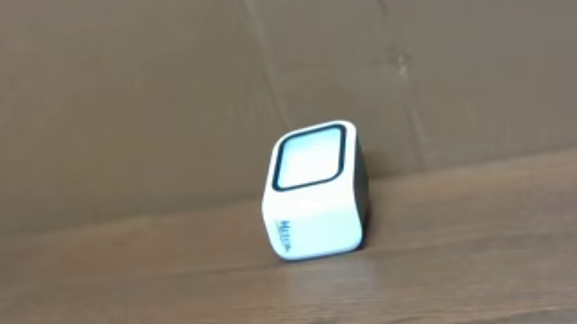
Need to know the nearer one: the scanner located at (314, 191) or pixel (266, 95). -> The nearer to the camera, of the scanner located at (314, 191) and pixel (266, 95), is the scanner located at (314, 191).
